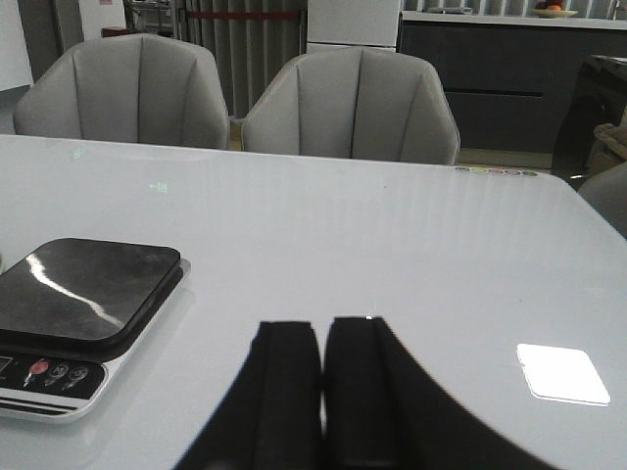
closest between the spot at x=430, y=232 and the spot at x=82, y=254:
The spot at x=82, y=254
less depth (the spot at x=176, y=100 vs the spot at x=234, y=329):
The spot at x=234, y=329
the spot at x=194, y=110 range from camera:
1.101 m
